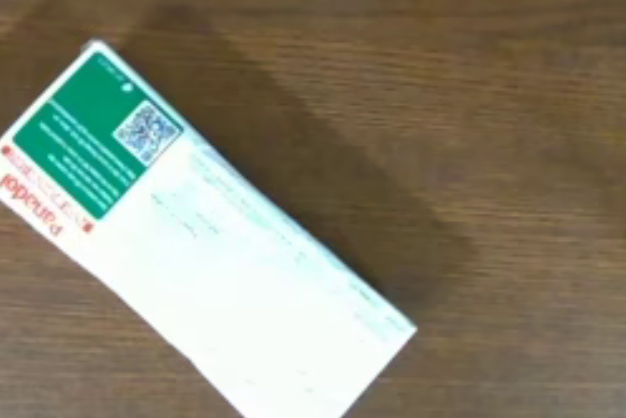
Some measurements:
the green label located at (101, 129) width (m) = 0.03
